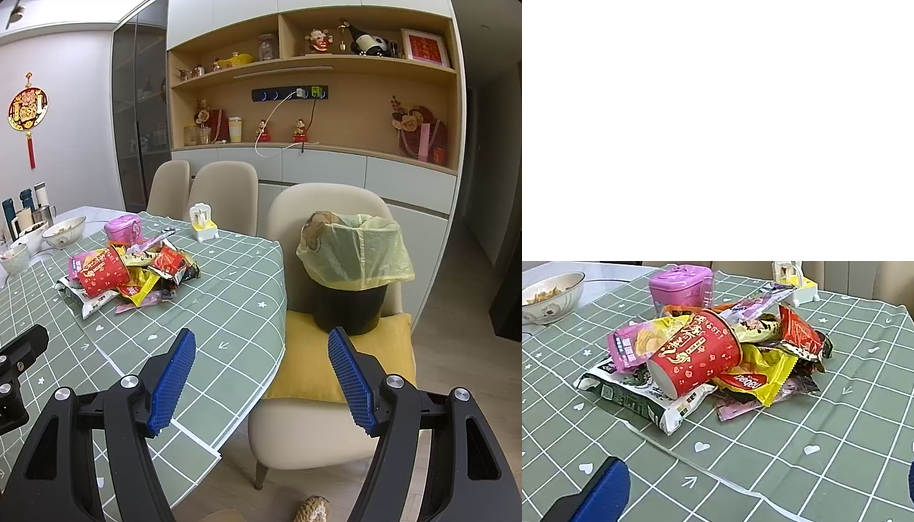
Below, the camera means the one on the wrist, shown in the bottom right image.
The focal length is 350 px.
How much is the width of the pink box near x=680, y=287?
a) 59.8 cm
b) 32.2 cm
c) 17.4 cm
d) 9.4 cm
d
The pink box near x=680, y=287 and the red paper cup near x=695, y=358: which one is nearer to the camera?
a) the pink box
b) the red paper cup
b
